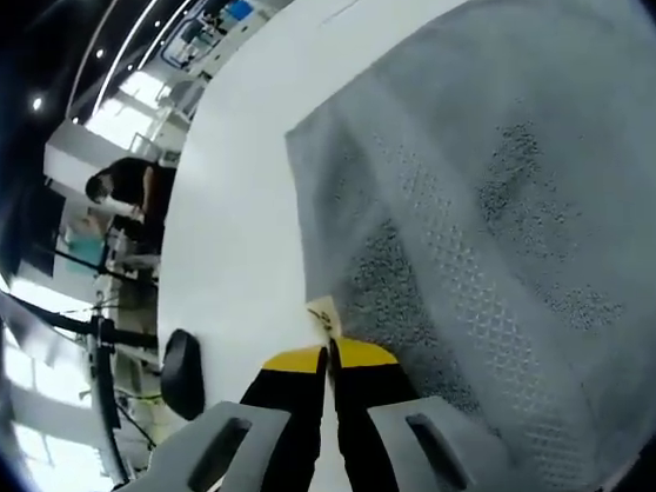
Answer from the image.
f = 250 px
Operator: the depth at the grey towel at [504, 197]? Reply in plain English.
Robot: 0.094 meters or so.
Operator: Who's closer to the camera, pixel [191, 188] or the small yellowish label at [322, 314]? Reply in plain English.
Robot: Closer: the small yellowish label at [322, 314]
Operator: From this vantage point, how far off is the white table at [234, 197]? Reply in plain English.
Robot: 0.251 meters.
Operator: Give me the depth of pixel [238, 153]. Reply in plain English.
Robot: Maybe 0.285 meters.
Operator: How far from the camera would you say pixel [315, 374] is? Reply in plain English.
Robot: I'd estimate 0.080 meters.
